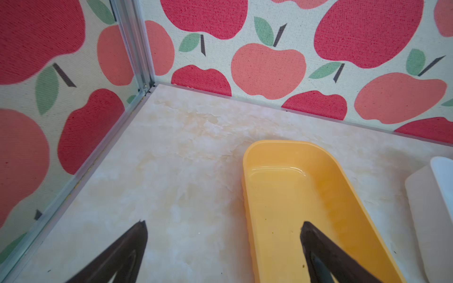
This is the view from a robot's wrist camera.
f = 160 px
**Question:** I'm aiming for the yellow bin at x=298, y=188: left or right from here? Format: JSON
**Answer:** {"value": "right"}

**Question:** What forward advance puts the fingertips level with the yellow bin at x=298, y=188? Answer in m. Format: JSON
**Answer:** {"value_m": 0.163}

